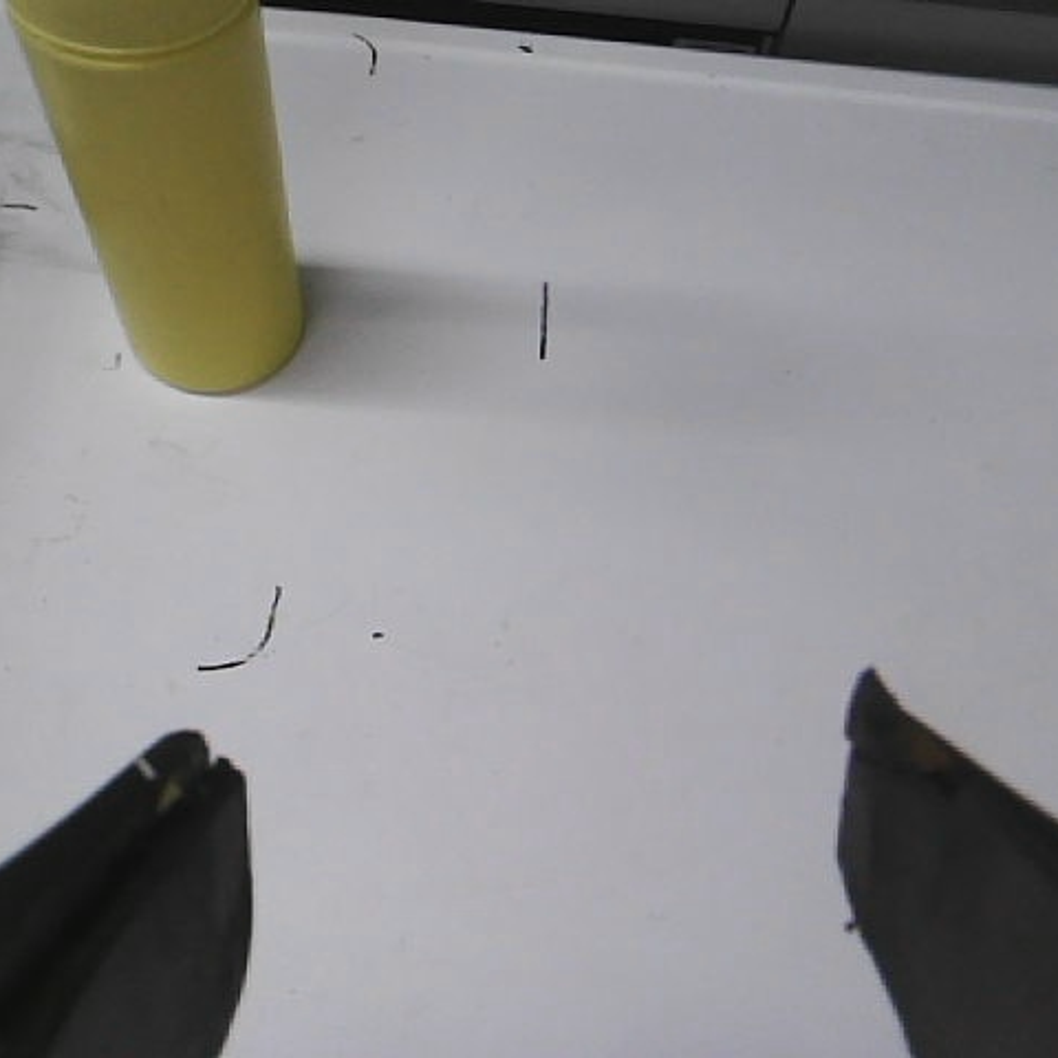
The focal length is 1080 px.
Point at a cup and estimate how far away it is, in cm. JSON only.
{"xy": [153, 87], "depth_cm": 27.3}
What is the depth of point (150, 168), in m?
0.29
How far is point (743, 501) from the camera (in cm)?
39.0
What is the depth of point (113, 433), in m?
0.38
